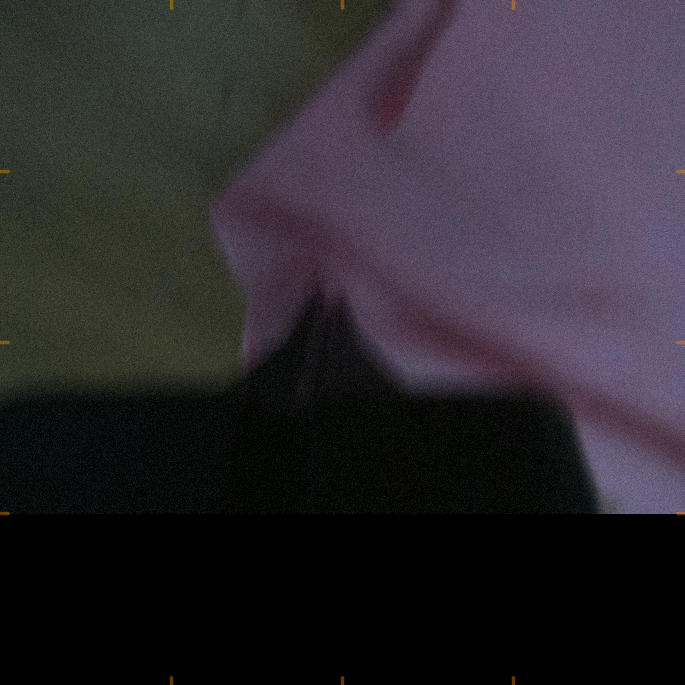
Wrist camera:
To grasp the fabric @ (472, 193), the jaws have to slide right.
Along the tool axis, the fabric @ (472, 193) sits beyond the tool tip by 3.0 cm.
